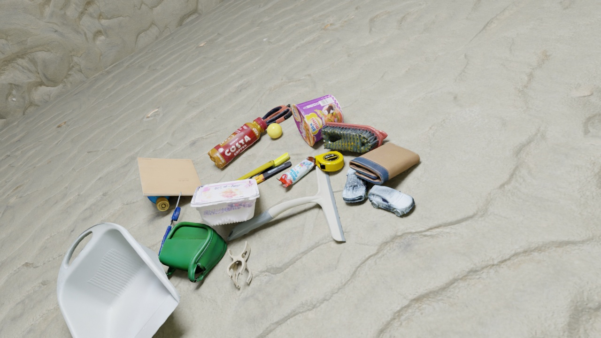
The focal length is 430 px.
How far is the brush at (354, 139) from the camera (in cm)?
96.4
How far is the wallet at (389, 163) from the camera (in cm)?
85.1
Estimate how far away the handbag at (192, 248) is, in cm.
89.3
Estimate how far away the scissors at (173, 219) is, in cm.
99.4
